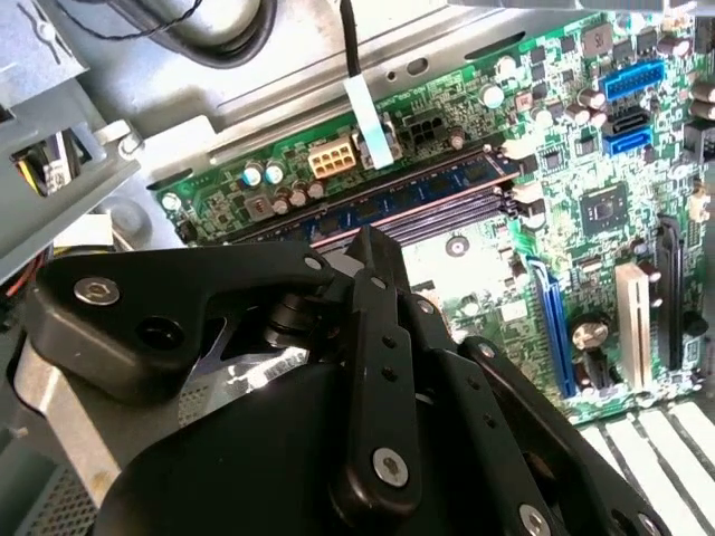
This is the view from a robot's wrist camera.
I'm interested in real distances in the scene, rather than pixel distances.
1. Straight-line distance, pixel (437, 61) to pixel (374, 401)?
16.1 centimeters
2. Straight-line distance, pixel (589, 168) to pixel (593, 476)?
15.9 centimeters
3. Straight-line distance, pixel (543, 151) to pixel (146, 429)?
19.2 centimeters
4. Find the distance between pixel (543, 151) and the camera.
19.8 centimeters, roughly.
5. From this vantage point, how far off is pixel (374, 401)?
Estimated at 7.3 centimeters.
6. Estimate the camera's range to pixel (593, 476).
The camera is 8.4 centimeters from pixel (593, 476).
